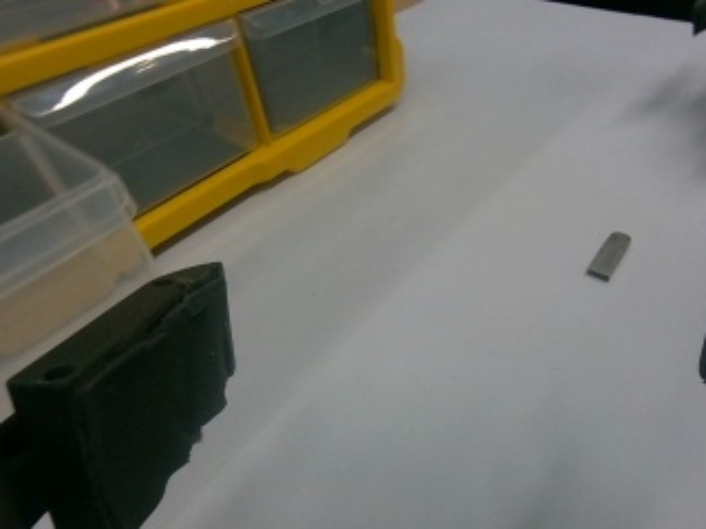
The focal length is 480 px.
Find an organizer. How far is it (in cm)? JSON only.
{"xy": [151, 111], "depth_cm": 25.1}
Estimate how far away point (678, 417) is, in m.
0.199
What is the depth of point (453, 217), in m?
0.299
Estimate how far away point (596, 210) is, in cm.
29.7
